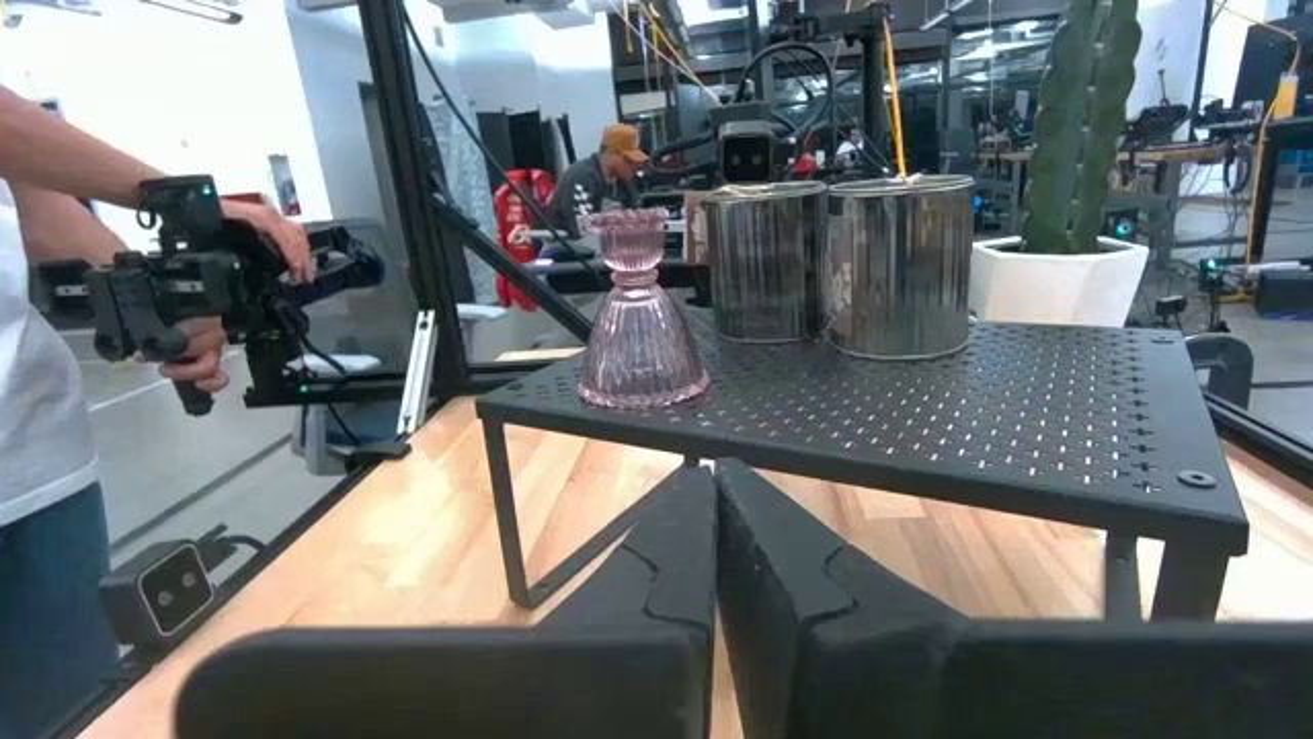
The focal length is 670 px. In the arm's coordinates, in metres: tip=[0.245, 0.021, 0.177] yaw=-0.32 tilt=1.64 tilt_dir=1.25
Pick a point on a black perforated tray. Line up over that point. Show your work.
Black perforated tray: pixel (1047, 423)
Going straight down, the gripper lands: below the image
Error right in the image ≈ 0.141 m
Error up in the image ≈ 0.147 m
Image right, in the arm's axes = (cos(yaw), sin(yaw)) = (cos(-0.32), sin(-0.32)) = (0.949, -0.315)
Image up, in the arm's axes = (-sin(yaw), cos(yaw)) = (0.315, 0.949)
Move = error right · image right + error up · image up = 0.141 · (0.949, -0.315) + 0.147 · (0.315, 0.949) = (0.180, 0.095) m
Target = tip + move = (0.245, 0.021) + (0.180, 0.095) = (0.425, 0.116) m
Length of the move = √(0.180² + 0.095²) = 0.204 m
Already lined up (within 0.02 m)? 0.204 ≥ 0.02, so no
